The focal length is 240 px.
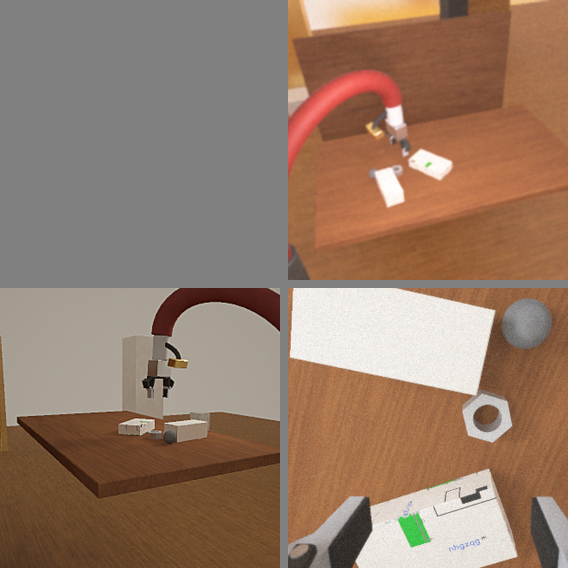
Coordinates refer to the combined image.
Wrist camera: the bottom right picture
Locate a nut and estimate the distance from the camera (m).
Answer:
(492, 428), 0.205 m

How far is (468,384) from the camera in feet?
0.521

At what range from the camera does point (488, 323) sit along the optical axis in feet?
0.469

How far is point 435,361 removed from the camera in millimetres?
157

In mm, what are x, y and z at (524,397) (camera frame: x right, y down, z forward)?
(89, -29, 203)

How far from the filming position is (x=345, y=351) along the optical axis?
6.50 inches

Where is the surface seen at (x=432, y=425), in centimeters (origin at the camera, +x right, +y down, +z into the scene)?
(0.6, -0.4, 22.7)

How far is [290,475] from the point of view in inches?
10.54

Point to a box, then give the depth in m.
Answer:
(388,331), 0.156 m

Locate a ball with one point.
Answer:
(527, 323)

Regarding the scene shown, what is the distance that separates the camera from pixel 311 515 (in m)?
0.281

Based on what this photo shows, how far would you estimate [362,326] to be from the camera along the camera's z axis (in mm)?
157

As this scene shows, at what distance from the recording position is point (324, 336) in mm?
164
